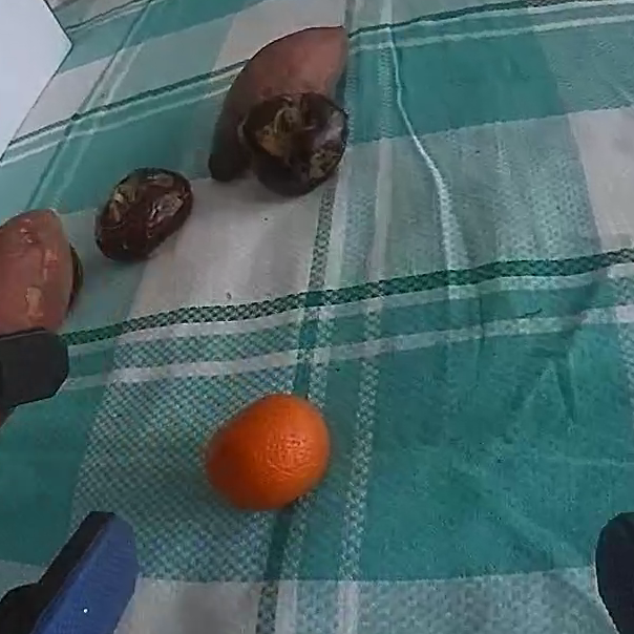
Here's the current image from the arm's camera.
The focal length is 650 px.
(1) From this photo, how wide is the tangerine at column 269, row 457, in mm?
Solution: 35 millimeters.
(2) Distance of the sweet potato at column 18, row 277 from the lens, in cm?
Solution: 15.0 centimeters.
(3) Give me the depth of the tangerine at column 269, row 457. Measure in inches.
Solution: 6.3 inches.
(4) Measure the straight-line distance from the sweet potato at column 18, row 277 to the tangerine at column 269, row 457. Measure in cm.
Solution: 8.1 centimeters.
